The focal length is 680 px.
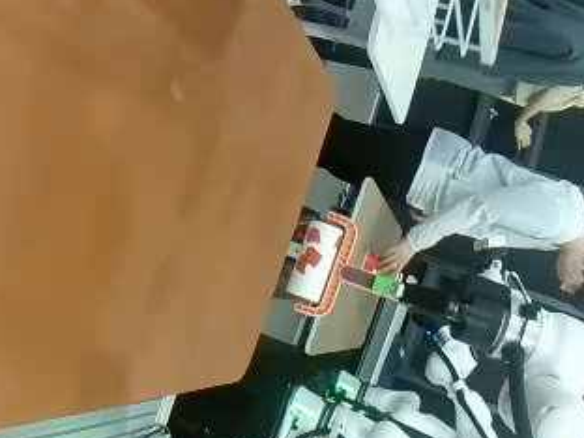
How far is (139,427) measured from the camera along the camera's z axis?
1.099 meters

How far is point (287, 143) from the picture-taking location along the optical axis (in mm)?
1134

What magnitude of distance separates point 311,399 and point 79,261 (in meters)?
1.664

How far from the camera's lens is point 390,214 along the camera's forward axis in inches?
96.97

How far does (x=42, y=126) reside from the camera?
52.8cm

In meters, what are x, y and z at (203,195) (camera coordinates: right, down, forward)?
(-0.115, -0.031, 0.880)

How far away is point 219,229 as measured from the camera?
96.3 centimetres

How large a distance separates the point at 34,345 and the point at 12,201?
0.161 metres

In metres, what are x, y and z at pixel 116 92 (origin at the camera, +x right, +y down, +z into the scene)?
(-0.162, -0.122, 0.619)

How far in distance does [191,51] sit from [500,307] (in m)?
0.509

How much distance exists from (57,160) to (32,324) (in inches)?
6.16

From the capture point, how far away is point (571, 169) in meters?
3.392

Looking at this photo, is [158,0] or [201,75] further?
[201,75]

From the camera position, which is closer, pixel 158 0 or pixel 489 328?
pixel 158 0

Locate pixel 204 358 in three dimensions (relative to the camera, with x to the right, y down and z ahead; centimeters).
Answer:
(-13.9, 22.4, 107.1)

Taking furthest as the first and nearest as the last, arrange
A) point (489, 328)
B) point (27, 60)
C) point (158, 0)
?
point (489, 328) > point (158, 0) > point (27, 60)

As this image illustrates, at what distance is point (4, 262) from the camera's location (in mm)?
528

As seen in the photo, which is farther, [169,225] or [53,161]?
[169,225]

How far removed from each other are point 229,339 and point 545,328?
54.7 cm

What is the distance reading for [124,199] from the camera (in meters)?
0.689

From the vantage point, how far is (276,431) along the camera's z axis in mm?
1998

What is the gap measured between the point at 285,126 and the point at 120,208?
1.554 feet

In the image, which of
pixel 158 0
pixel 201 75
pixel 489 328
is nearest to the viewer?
pixel 158 0
